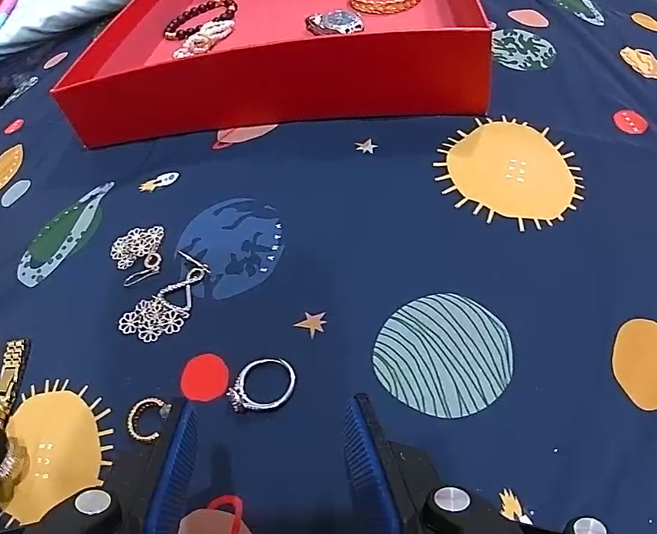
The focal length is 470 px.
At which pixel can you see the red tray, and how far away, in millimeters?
[283,102], 231 millimeters

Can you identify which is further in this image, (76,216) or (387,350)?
(76,216)

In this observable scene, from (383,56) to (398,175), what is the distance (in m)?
0.056

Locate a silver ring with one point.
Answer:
[264, 385]

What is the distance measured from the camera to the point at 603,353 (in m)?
0.148

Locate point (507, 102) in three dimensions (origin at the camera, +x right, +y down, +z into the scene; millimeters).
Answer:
(97, -88, 230)

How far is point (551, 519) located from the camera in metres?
0.120

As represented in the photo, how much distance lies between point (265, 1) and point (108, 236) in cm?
25.8

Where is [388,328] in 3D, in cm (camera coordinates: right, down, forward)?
(2.2, 2.2, 16.8)

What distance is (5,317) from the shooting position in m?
0.199

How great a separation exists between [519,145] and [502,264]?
2.78 inches

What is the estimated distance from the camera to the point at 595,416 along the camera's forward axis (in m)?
0.136

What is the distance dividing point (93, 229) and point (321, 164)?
12.0cm

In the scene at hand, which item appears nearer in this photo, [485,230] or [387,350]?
[387,350]

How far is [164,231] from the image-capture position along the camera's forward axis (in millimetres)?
213

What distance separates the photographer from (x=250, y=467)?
145 mm

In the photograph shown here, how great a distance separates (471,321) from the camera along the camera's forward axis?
0.539 feet

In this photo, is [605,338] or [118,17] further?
[118,17]

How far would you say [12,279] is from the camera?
0.213 meters
